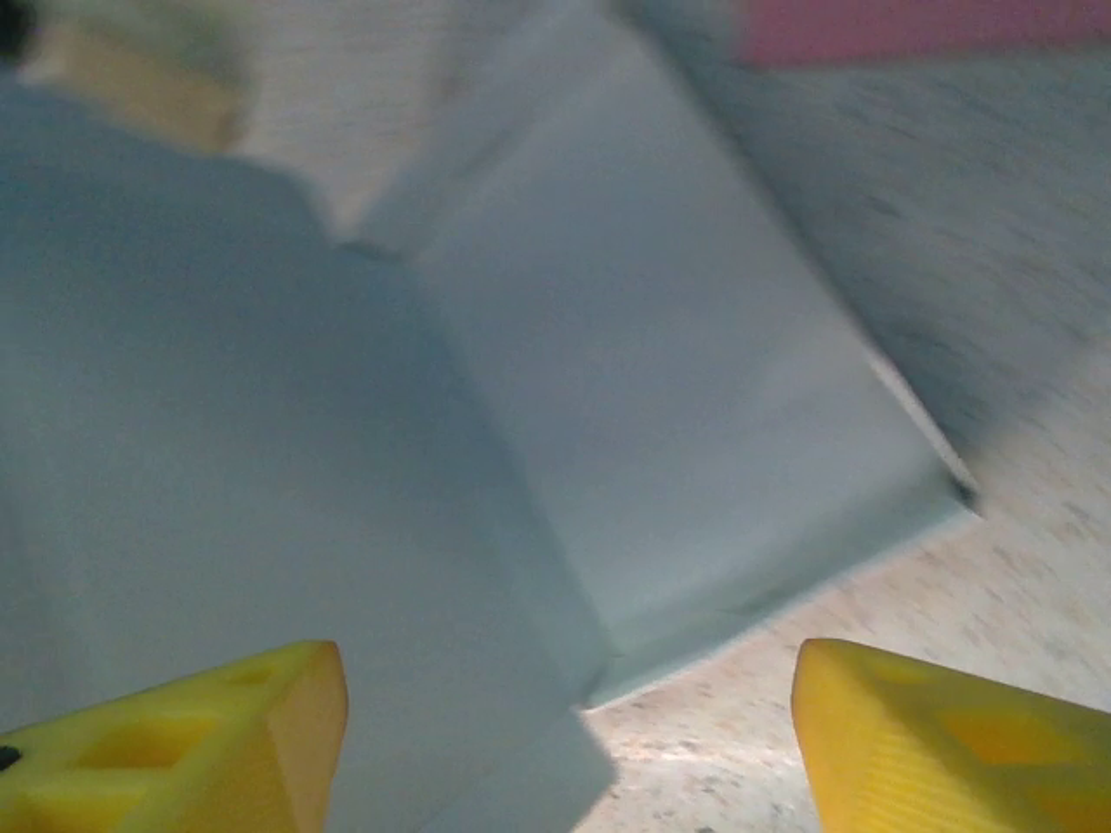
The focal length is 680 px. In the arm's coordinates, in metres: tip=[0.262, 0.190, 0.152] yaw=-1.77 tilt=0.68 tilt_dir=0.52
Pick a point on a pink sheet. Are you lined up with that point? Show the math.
Pink sheet: at (785, 30)
Where the gripper would land if lowered vertically: (775, 542)
Offset right in the image ≈ 0.010 m
Offset up in the image ≈ 0.160 m
Image right, in the arm's axes = (cos(yaw), sin(yaw)) = (cos(-1.77), sin(-1.77)) = (-0.198, -0.980)
Image up, in the arm's axes = (-sin(yaw), cos(yaw)) = (0.980, -0.198)
Move = offset right · image right + offset up · image up = 0.010 · (-0.198, -0.980) + 0.160 · (0.980, -0.198) = (0.155, -0.041) m
Goal = tip + move = (0.262, 0.190) + (0.155, -0.041) = (0.417, 0.149) m
Distance to move = √(0.155² + (-0.041)²) = 0.160 m
Lined up (within 0.02 m)? 0.160 ≥ 0.02, so no
